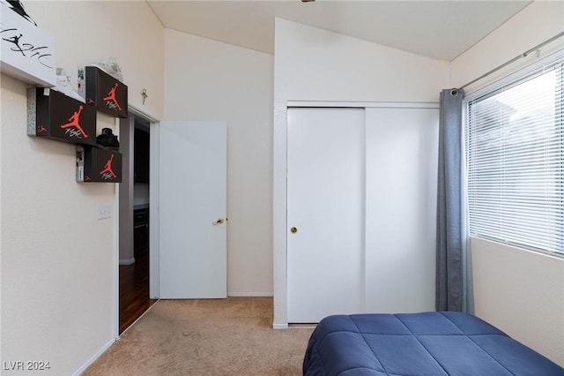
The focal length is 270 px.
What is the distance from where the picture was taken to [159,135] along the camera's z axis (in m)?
3.16

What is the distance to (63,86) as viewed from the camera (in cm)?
162

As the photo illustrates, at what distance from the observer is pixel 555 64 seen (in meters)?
1.60

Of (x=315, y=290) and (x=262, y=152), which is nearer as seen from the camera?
(x=315, y=290)

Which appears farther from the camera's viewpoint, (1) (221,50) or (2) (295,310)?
(1) (221,50)

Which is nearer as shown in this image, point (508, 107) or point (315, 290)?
point (508, 107)

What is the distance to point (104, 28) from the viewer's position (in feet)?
6.95

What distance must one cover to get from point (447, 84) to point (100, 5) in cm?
305

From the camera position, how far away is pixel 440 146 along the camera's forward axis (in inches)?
93.7

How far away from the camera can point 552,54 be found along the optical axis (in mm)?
1590

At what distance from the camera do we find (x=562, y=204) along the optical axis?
156cm

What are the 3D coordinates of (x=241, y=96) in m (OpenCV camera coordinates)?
(-0.50, -1.13, 3.30)

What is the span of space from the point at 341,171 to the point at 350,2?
1404 mm

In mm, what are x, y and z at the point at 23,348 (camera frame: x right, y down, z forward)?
(-1402, 867, 1441)

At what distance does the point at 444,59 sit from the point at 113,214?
130 inches

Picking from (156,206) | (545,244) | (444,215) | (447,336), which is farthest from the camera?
(156,206)

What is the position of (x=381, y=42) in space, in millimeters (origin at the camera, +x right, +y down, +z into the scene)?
(934, -1365, 2504)

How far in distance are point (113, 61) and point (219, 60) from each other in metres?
1.49

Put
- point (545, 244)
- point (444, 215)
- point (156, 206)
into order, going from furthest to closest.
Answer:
point (156, 206), point (444, 215), point (545, 244)

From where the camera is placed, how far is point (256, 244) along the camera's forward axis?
10.9 feet

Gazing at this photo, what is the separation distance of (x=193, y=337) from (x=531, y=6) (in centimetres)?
350

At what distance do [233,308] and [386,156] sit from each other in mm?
2278

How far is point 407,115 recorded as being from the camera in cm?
257
